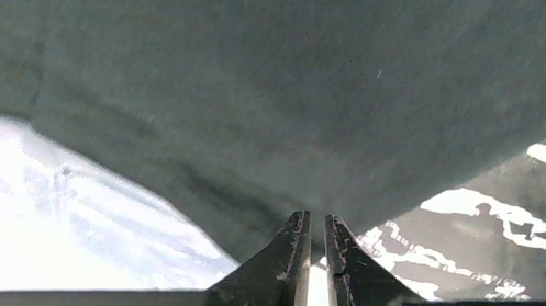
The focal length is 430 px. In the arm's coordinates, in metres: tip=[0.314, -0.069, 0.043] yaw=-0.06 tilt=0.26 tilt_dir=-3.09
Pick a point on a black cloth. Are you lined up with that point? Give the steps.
Black cloth: at (263, 61)
Spot straight below the gripper: (339, 154)
Offset right in the picture ≈ -0.028 m
Offset up in the picture ≈ 0.039 m
Picture right, in the arm's axes = (cos(yaw), sin(yaw)) = (cos(-0.06), sin(-0.06)) = (0.998, -0.060)
Picture up, in the arm's axes = (-sin(yaw), cos(yaw)) = (0.060, 0.998)
Move = offset right × picture right + offset up × picture up = -0.028 × (0.998, -0.060) + 0.039 × (0.060, 0.998) = (-0.026, 0.041) m
Target = tip + move = (0.314, -0.069) + (-0.026, 0.041) = (0.288, -0.028) m
Distance to move = √((-0.026)² + 0.041²) = 0.049 m
Lined up (within 0.02 m)? 0.049 ≥ 0.02, so no
